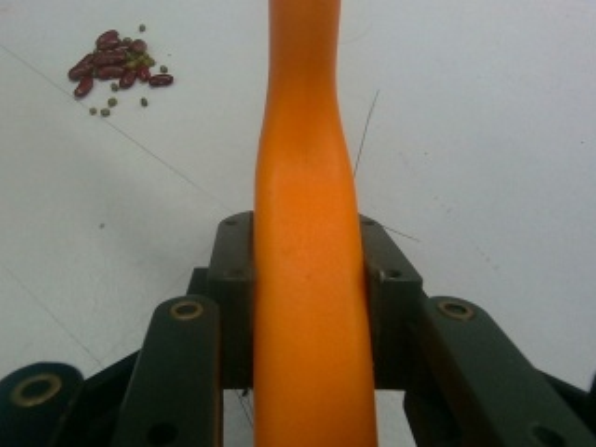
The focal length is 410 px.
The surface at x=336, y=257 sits 3.3 inches from the camera.
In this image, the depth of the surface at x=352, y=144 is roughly 9.1 inches.
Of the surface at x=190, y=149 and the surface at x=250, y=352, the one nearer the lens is the surface at x=250, y=352.
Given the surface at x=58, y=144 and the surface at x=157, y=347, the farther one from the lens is the surface at x=58, y=144.
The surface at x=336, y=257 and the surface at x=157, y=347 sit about 1.5 inches from each other.
